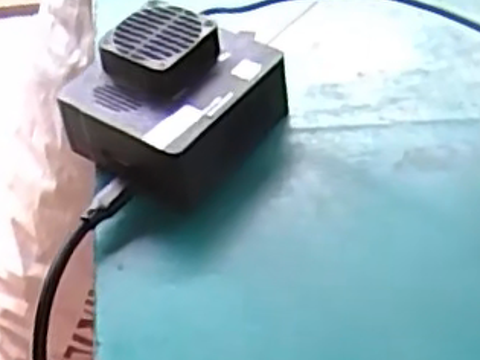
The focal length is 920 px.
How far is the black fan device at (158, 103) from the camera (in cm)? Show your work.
Endpoints: (246, 31), (125, 185)
True size ≈ 8.4 cm
Apparent size = √((246 − 125)² + (185 − 31)²) = 196 px
Depth = focal length × true size ÷ apparent size = 920 × 8.4 ÷ 196 = 39.4 cm
